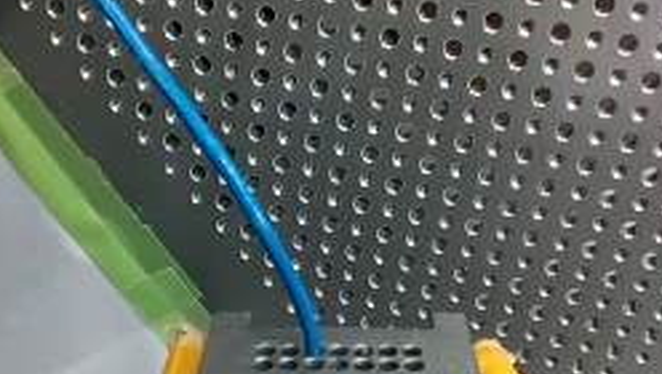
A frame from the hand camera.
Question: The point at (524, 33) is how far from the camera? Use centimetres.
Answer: ~35.3 cm

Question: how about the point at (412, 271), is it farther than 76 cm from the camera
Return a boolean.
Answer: false

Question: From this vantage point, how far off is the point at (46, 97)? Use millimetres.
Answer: ~403 mm

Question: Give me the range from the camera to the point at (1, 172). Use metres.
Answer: ~0.431 m

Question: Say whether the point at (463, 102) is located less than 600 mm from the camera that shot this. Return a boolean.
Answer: true

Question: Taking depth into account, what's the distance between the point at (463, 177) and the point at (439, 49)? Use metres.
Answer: ~0.063 m

